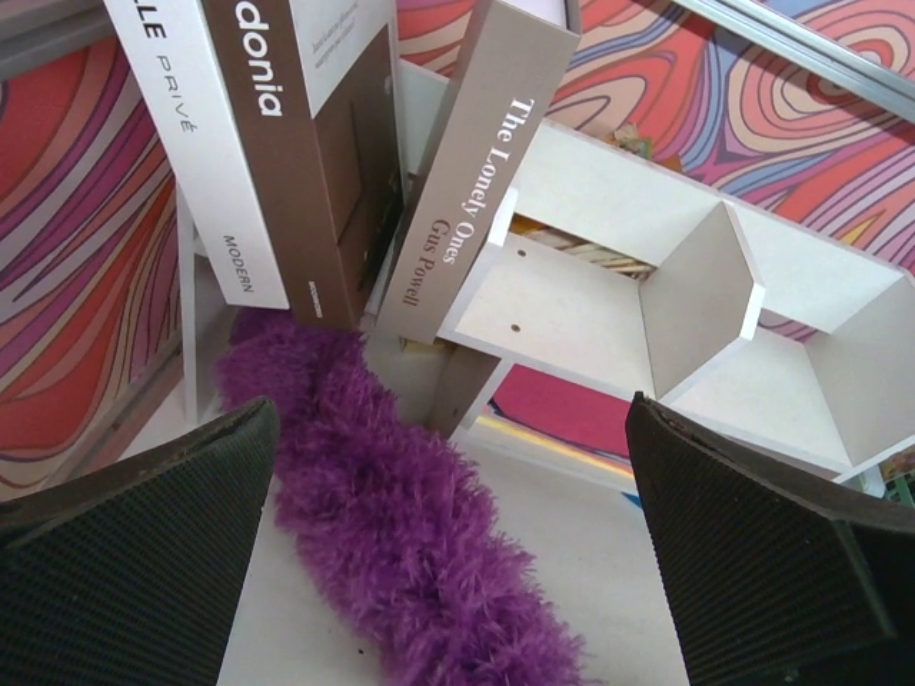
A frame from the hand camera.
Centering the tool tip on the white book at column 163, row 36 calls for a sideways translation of 12.7 cm left.
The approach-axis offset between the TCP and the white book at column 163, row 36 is 17.7 cm.
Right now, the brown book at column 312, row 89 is 18.6 cm from the gripper tips.
